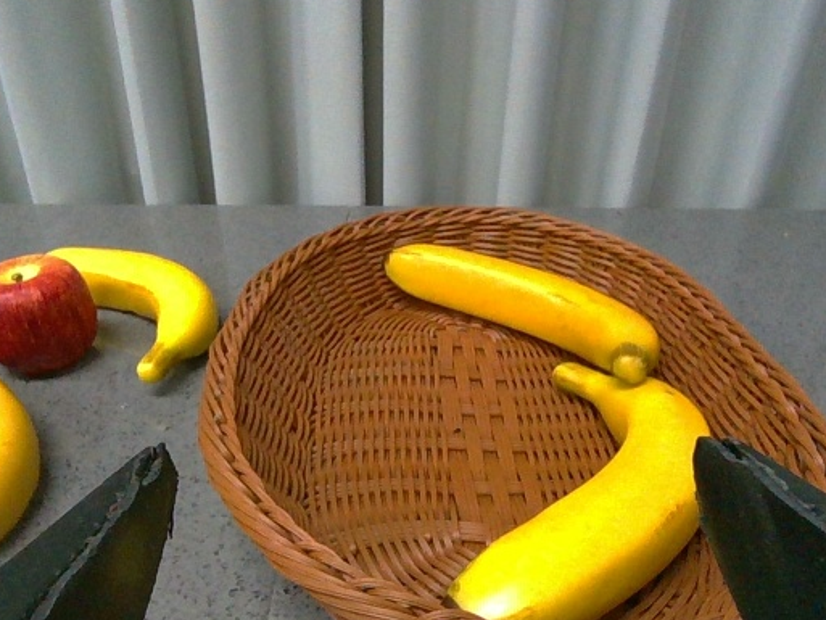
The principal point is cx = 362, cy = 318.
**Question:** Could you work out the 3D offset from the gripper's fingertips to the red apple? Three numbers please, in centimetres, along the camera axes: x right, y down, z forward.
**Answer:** (-19.9, -2.6, 26.7)

